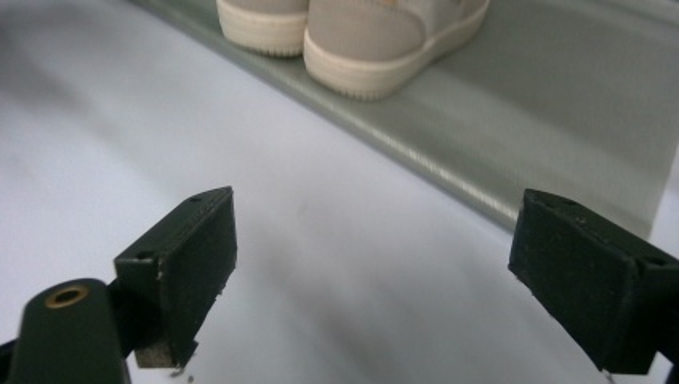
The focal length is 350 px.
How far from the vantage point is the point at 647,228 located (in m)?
0.153

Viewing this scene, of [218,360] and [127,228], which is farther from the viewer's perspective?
[127,228]

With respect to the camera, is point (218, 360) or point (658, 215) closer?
point (218, 360)

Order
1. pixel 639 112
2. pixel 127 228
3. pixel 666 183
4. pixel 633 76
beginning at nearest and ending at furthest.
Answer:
pixel 127 228 < pixel 666 183 < pixel 639 112 < pixel 633 76

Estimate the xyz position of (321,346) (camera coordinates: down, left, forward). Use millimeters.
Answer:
(54, 6, 120)

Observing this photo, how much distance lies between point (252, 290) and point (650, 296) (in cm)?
11.3

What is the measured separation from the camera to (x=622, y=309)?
0.063 meters

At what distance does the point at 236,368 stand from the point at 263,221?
5.7 cm

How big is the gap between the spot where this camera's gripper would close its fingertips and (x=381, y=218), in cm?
4.1

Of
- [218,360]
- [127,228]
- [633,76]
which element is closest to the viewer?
[218,360]

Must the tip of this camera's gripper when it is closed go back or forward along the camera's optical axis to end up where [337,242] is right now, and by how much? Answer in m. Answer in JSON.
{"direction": "forward", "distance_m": 0.031}

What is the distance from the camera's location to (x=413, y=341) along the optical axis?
12.3 centimetres

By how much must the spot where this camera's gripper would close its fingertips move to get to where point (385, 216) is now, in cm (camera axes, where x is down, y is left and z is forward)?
(0.4, -1.1, 4.0)

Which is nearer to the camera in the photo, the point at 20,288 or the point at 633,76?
the point at 20,288

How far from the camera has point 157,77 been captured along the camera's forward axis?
0.651ft

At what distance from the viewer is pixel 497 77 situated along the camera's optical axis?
0.212m

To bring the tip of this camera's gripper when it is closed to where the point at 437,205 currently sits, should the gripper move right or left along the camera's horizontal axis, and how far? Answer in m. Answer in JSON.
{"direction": "right", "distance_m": 0.036}

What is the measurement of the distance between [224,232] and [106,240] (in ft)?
0.269

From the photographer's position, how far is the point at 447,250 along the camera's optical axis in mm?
144

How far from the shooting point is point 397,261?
0.459 ft

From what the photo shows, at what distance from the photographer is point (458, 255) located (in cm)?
14.3

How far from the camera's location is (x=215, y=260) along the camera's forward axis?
8.3 cm

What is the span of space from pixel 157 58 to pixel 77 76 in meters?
0.043

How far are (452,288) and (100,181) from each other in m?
0.158

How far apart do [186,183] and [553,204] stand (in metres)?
0.141

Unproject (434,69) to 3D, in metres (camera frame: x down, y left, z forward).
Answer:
(-0.075, -0.059, 0.213)

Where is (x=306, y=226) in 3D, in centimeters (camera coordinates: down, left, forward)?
(1.5, 1.4, 14.7)
